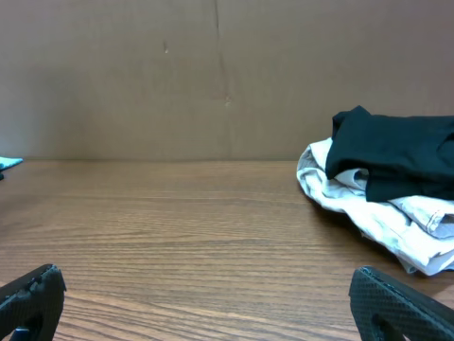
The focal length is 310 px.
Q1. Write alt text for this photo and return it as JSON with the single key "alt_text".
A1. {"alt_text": "Crumpled fabric items on a wood-grain surface, seen between the two fingers of a gripper"}

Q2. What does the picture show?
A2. It shows a wood-grain surface in front of a plain panel, with a pile of crumpled cloth on the right and gripper fingers in the lower corners.

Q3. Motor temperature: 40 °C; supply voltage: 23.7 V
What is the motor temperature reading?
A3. The motor temperature is 40 °C.

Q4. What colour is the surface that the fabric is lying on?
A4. The surface is brown.

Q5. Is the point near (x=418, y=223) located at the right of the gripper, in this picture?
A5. yes

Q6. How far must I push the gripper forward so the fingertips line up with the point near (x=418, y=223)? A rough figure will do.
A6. 8 inches

